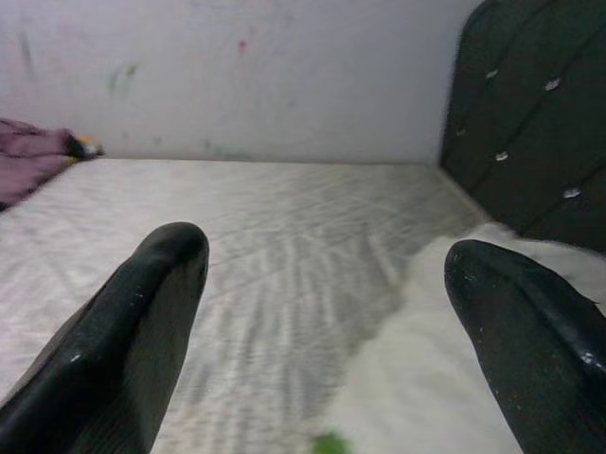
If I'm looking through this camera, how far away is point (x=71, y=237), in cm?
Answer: 90.9 cm
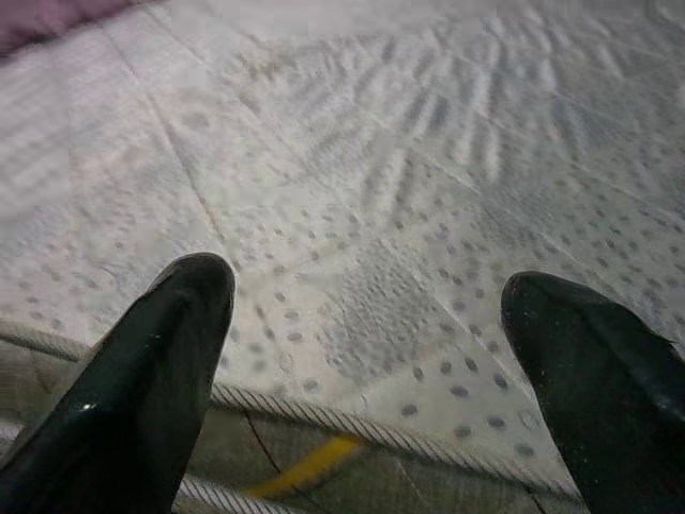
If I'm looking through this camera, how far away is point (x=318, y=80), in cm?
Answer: 55.5 cm
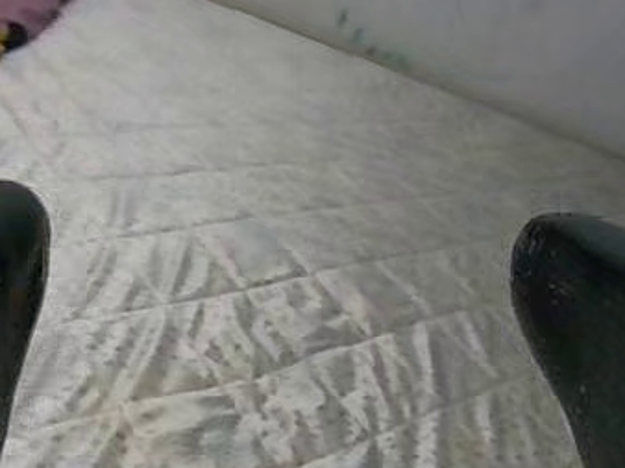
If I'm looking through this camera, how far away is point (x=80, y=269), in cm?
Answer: 67.4 cm
